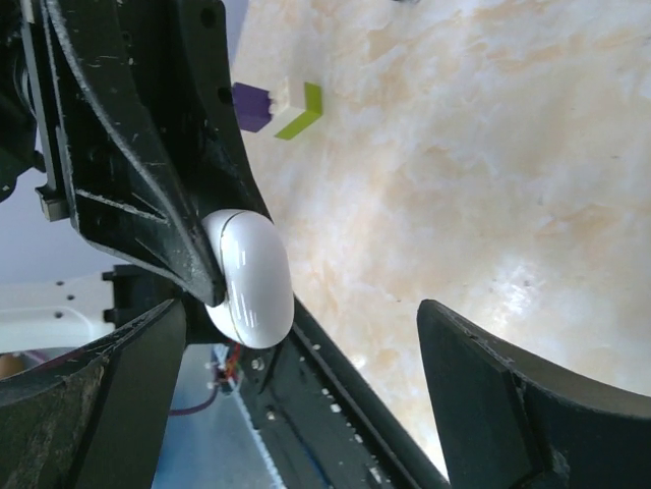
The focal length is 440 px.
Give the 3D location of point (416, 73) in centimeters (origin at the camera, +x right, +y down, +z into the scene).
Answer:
(6.8, -12.8, 33.2)

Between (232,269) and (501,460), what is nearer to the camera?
(501,460)

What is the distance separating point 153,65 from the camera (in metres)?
0.185

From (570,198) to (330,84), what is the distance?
263mm

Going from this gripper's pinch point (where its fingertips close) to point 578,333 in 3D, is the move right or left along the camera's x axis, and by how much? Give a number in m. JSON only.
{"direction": "right", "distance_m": 0.135}

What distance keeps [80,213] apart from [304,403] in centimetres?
28.9

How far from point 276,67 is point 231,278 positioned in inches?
16.93

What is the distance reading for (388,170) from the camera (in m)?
0.348

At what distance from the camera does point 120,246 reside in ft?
0.607

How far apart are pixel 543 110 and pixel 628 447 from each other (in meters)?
0.236

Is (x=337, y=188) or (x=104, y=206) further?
(x=337, y=188)

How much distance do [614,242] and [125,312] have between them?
397 millimetres

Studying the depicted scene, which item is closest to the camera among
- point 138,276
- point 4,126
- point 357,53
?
point 4,126

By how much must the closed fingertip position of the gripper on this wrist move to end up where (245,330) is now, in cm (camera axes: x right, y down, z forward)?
(-2.1, 1.0, 1.0)

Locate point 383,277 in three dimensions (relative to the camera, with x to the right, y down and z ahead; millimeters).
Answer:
(45, 25, 340)

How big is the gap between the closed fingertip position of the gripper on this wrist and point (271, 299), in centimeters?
1.3

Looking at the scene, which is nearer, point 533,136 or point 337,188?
point 533,136

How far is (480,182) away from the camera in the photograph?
278 mm

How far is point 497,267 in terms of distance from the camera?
0.263 metres

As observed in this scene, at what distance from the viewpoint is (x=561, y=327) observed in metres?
0.230

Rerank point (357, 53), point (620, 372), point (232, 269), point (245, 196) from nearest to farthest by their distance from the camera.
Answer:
point (232, 269)
point (245, 196)
point (620, 372)
point (357, 53)

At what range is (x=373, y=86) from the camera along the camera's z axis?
0.372m

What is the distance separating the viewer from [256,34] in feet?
1.884

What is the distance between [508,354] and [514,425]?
20 millimetres

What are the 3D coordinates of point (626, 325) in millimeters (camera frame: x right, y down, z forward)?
(140, 38, 207)

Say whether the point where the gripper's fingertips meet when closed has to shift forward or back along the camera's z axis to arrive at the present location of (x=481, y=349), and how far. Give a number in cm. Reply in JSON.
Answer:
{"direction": "back", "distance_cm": 5.0}

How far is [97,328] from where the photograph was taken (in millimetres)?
405
